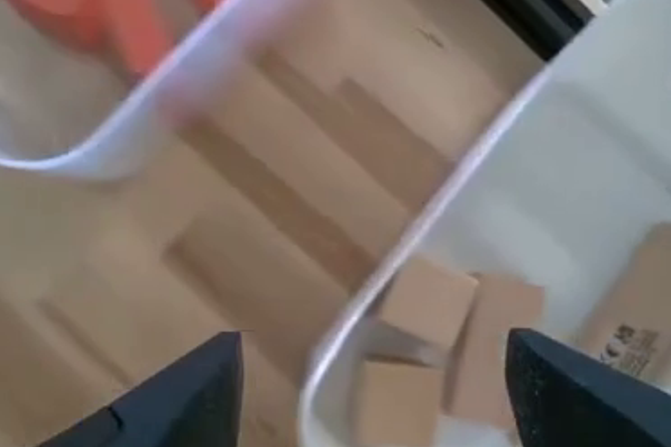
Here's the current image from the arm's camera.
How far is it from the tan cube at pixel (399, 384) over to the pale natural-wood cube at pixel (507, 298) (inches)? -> 2.6 inches
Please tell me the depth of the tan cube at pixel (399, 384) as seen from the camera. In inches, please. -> 8.7 inches
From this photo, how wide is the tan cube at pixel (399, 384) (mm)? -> 33 millimeters
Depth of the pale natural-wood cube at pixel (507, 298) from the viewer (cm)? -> 25.0 centimeters
